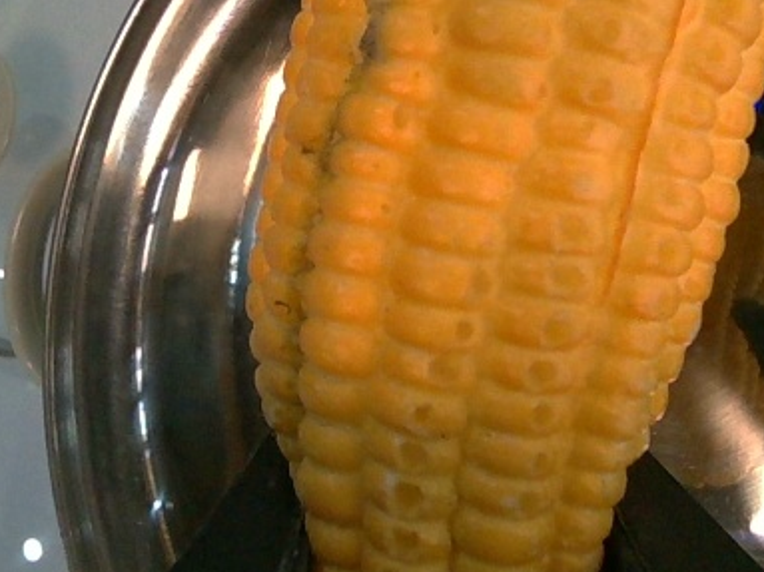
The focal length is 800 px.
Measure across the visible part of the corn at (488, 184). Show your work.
Physical size: about 4.2 cm
Edges: (272, 138), (722, 234)
Size in pixels = sqrt((722 - 272)^2 + (234 - 138)^2) = 460 px
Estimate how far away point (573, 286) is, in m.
0.065
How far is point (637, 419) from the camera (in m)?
0.070
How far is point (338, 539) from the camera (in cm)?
7.0
